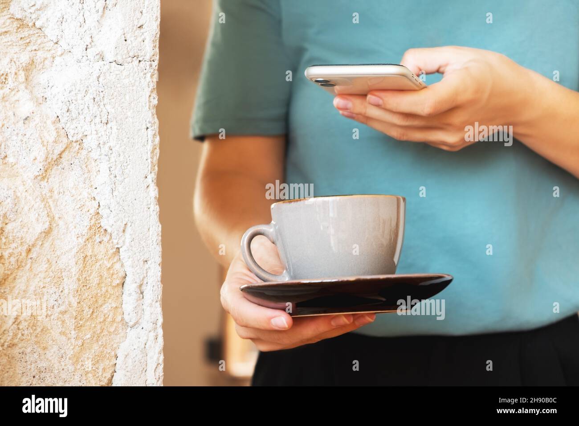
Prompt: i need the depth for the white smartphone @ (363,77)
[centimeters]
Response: 66.7 centimeters

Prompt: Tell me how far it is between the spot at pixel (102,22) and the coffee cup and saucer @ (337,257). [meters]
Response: 0.242 meters

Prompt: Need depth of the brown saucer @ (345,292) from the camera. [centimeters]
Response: 57.0 centimeters

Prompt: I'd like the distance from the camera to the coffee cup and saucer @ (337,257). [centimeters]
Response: 64.0 centimeters

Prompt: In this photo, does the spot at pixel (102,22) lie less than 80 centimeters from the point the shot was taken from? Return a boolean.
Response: True

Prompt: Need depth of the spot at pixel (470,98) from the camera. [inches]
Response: 28.7 inches

